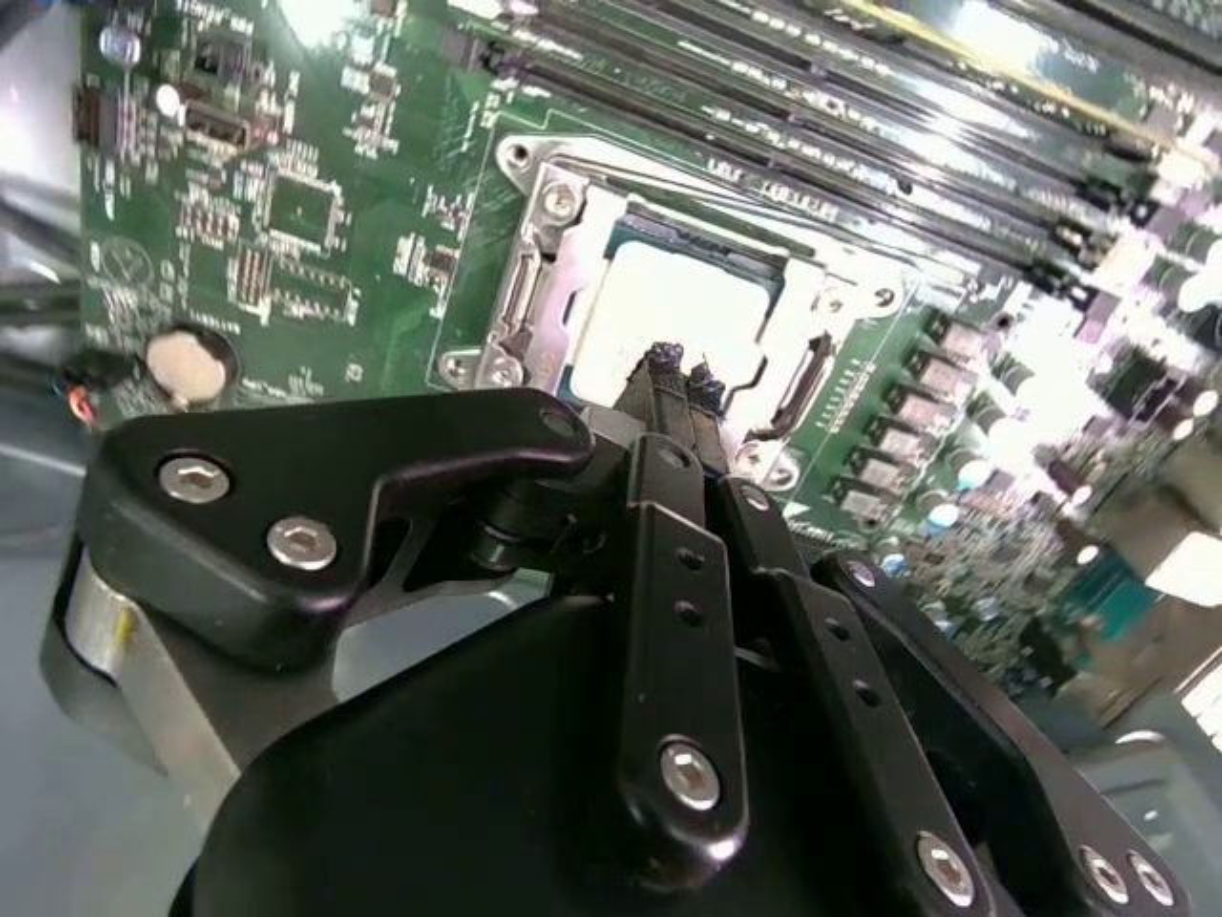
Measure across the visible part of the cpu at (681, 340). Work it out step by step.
Real span ≈ 4.3 cm
Edge pixels: (588, 313), (756, 363)
Apparent span = √((756 - 588)² + (363 - 313)²) = 175 px
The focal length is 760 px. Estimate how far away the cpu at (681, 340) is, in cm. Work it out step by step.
Distance = focal length · real span / apparent span = 760 · 4.3 / 175 = 18.7 cm
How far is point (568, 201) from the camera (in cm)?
17.1
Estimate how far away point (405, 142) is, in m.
0.17
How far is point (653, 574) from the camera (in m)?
0.09
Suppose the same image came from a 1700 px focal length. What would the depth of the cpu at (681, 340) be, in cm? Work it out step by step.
Distance = focal length · real span / apparent span = 1700 · 4.3 / 175 = 41.8 cm
